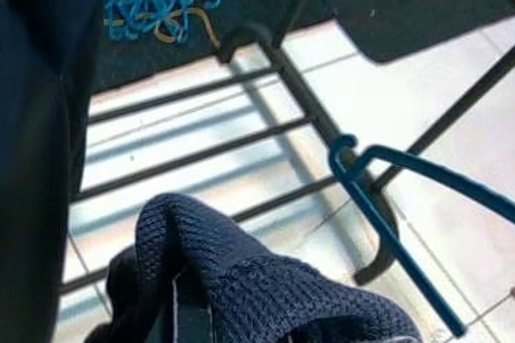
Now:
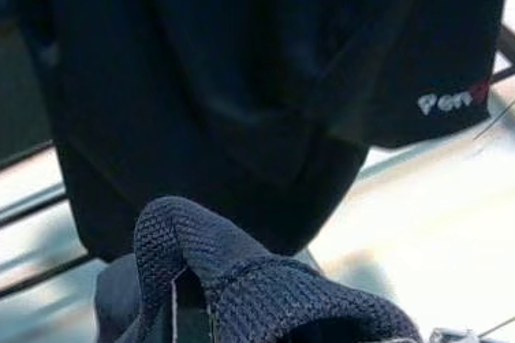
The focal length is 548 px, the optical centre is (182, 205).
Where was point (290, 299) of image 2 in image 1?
on the gripper
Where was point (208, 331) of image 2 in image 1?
on the gripper
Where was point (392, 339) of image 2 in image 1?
on the gripper
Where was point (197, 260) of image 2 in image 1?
on the gripper
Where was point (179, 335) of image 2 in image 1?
on the gripper
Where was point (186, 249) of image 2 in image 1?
on the gripper
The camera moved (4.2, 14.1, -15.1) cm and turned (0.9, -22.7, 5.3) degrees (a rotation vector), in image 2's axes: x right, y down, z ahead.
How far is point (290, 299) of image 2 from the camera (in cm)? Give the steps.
Match in image 1: it moves with the camera, so can't triangulate
Depth ≈ 7.8 cm
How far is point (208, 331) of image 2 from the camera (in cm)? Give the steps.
Match in image 1: it moves with the camera, so can't triangulate
Depth ≈ 7.8 cm
